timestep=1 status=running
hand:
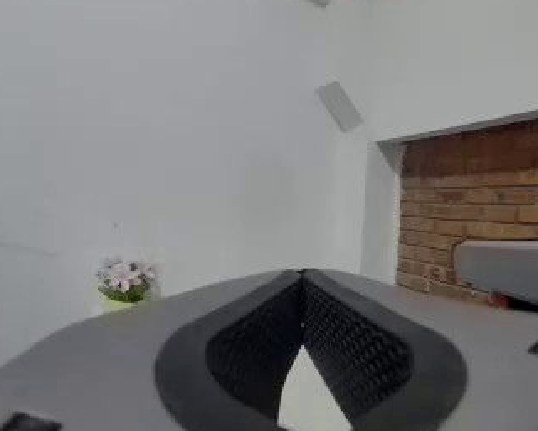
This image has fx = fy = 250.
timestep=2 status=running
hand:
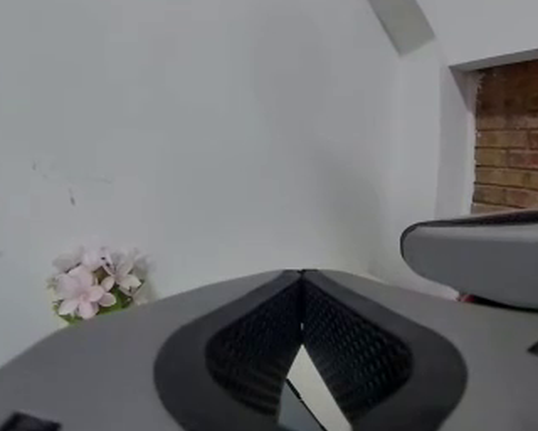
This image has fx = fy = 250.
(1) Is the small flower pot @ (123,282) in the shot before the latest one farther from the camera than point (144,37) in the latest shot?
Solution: yes
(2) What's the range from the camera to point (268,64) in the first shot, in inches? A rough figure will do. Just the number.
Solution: 37
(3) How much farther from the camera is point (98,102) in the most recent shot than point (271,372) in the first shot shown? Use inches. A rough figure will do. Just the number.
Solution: 13
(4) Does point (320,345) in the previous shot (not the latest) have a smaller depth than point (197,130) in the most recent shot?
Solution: yes
